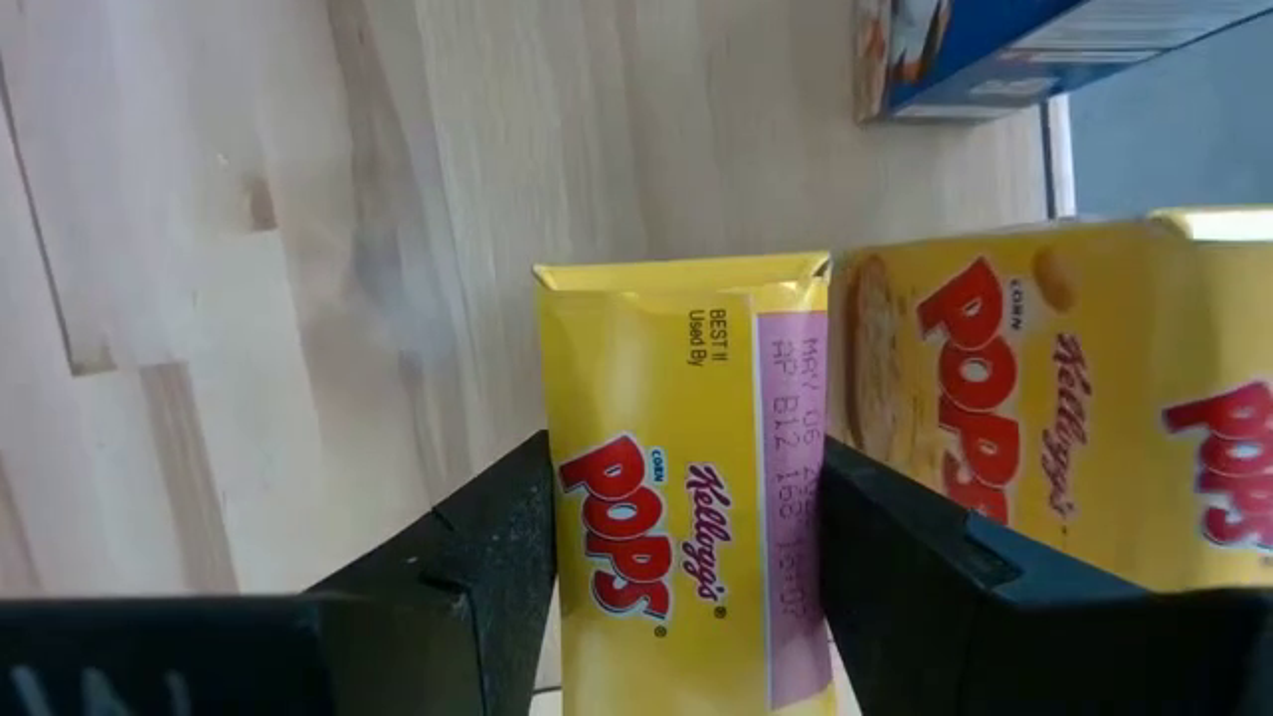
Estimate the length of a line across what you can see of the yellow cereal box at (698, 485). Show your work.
Physical size ~ 3.5 cm
Edge pixels: (558, 488), (815, 484)
Size in pixels = sqrt((815 - 558)**2 + (488 - 484)**2) = 257 px
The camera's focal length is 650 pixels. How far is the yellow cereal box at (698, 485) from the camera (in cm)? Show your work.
Depth = focal length * physical size / size in pixels = 650 * 3.5 / 257 = 8.9 cm
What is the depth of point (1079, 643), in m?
0.048
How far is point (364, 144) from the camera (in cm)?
24.3
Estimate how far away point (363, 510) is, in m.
0.257
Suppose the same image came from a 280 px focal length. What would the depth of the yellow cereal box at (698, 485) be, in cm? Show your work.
Depth = focal length * physical size / size in pixels = 280 * 3.5 / 257 = 3.8 cm
